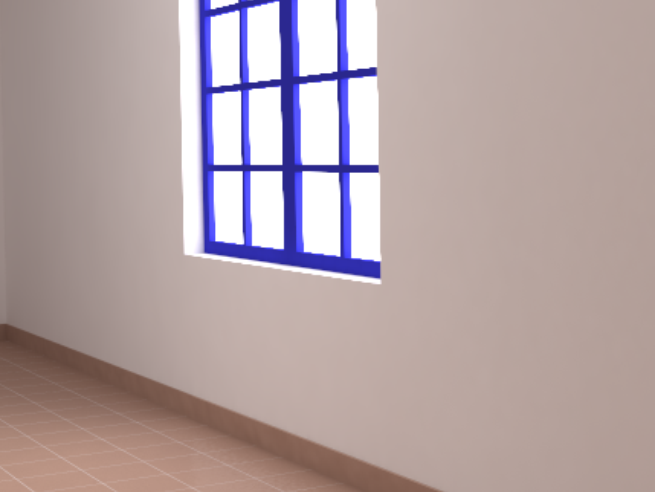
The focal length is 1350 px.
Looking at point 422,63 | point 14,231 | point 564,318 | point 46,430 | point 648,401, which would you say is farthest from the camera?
point 14,231

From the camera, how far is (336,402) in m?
4.80

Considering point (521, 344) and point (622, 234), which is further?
point (521, 344)

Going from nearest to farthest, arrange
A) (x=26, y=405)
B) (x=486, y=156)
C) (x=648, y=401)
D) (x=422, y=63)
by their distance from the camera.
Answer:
(x=648, y=401)
(x=486, y=156)
(x=422, y=63)
(x=26, y=405)

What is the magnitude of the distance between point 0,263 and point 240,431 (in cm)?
361

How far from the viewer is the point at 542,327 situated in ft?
12.2

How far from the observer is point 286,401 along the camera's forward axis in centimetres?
516

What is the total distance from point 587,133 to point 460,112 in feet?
1.97

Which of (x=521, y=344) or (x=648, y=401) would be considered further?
(x=521, y=344)

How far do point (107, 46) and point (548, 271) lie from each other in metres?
3.69

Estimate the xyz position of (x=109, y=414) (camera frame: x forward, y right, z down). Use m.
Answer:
(6.11, -0.97, 0.74)

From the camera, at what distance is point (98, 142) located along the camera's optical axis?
6.96 metres

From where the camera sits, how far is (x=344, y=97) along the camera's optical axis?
16.0ft

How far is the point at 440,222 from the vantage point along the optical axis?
163 inches

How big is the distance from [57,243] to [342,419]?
334 cm

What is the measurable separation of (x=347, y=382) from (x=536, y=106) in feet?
4.73

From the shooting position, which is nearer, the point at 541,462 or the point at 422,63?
the point at 541,462

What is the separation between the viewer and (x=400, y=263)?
4364 mm

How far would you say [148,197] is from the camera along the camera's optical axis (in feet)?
20.8

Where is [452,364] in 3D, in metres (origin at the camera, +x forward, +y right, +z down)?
(4.12, 0.38, 0.36)

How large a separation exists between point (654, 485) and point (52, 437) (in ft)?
9.88

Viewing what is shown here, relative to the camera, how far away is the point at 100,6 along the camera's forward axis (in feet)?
22.5

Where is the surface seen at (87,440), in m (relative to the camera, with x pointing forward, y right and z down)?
(5.57, -0.97, 0.78)
